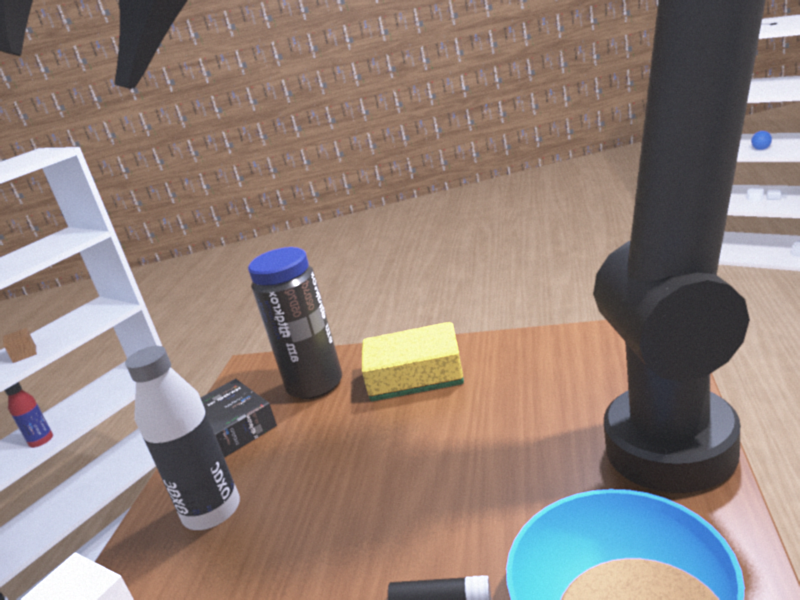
### what depth is the jar at pixel (295, 322) at
Reply in plain English.
65.3 centimetres, roughly.

### What's the 3D distance the bottle at pixel (181, 441) to the jar at pixel (295, 322)? Reply in plain English.
They're about 17.0 centimetres apart.

### How long would the jar at pixel (295, 322) be if I held it up to a ruler? Reply in plain English.
It's 15.1 centimetres long.

